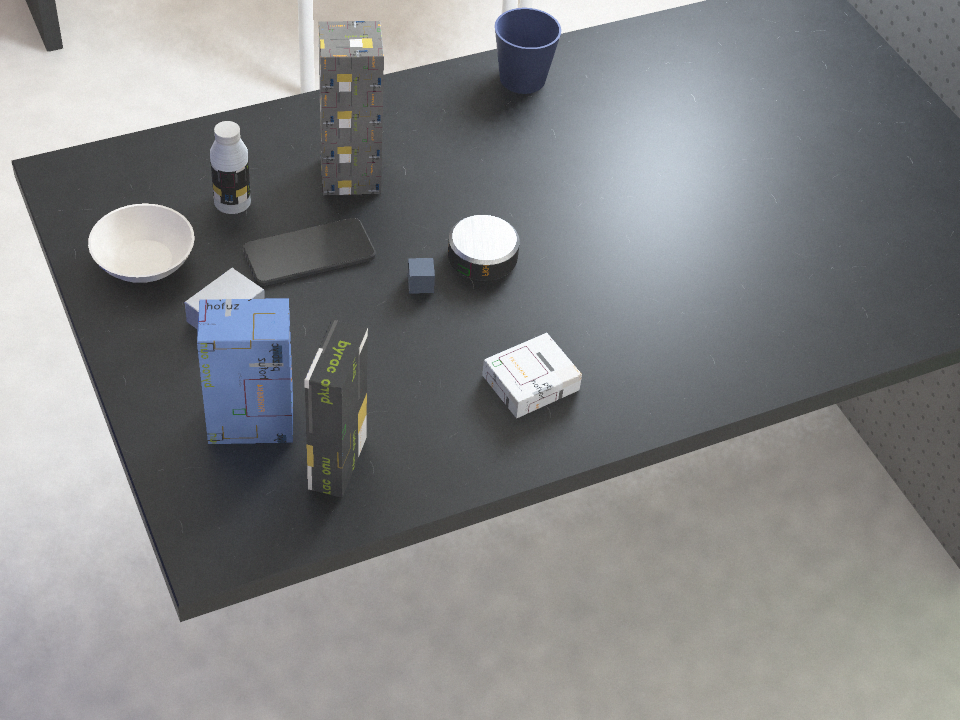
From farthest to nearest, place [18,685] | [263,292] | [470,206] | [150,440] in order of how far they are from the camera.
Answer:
1. [18,685]
2. [470,206]
3. [263,292]
4. [150,440]

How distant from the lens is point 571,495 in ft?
8.149

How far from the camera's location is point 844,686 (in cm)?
228.9

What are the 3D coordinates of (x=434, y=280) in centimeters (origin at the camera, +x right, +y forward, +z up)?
(-5.4, 184.6, 9.4)

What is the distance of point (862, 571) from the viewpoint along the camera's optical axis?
7.952 ft

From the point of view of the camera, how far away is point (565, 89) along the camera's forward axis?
6.974 feet

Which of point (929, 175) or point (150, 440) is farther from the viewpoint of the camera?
point (929, 175)

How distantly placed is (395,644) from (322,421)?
0.802 meters

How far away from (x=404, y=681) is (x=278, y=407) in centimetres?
73.0

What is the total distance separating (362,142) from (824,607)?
103.7 cm

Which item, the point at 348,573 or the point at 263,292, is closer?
the point at 263,292

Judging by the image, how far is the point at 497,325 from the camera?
6.018ft

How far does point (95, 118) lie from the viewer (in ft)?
9.836

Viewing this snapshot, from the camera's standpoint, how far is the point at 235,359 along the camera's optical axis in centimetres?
159.2

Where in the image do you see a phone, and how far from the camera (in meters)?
[308,251], 1.882 meters

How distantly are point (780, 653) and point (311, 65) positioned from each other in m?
1.437

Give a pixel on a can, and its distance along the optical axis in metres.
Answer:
(483,247), 1.868 metres

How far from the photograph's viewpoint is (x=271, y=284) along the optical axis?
6.084ft

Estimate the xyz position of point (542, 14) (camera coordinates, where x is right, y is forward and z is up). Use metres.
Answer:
(0.083, 2.097, 0.462)
